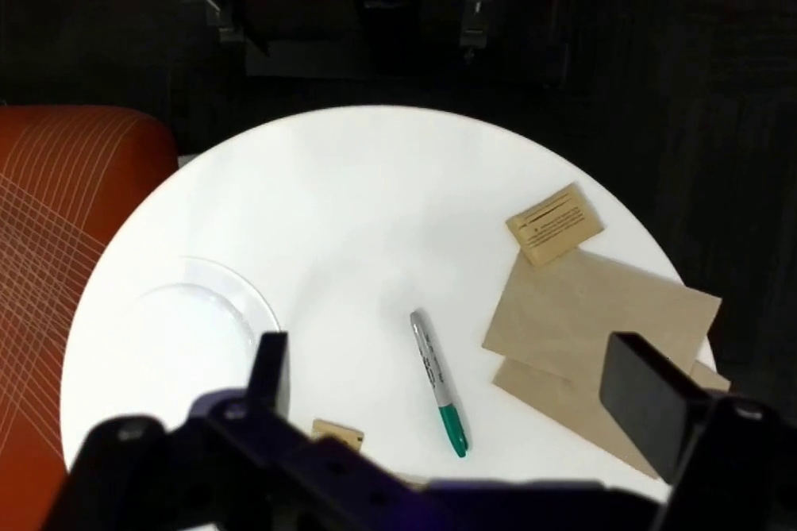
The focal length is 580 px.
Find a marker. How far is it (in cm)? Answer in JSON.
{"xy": [448, 411], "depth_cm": 52.1}
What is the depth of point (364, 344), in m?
0.528
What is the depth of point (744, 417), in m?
0.113
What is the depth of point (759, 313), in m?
1.176
